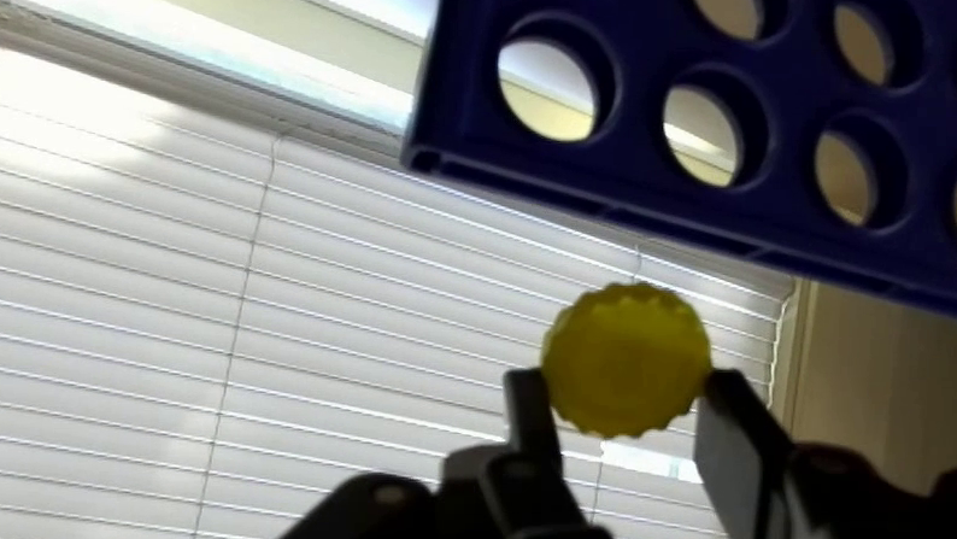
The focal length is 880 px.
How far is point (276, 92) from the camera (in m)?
0.666
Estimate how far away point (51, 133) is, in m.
0.605
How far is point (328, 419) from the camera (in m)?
0.671
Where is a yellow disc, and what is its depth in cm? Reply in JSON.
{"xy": [627, 344], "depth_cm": 16.0}
